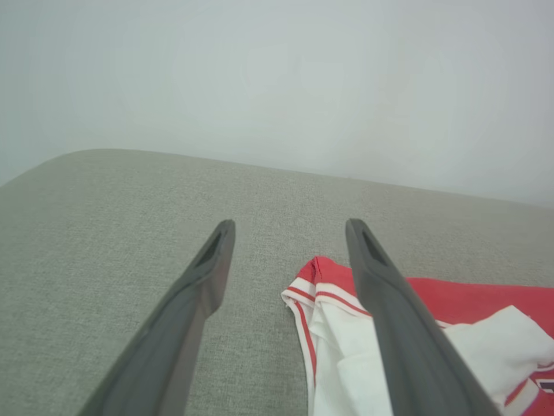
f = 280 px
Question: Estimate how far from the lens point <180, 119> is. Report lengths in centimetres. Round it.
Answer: 56

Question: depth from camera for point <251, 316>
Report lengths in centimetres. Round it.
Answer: 21

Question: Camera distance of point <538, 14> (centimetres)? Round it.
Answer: 44

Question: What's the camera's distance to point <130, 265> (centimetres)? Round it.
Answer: 23

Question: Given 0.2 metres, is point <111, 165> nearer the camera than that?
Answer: No.

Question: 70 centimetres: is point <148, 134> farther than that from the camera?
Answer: No.

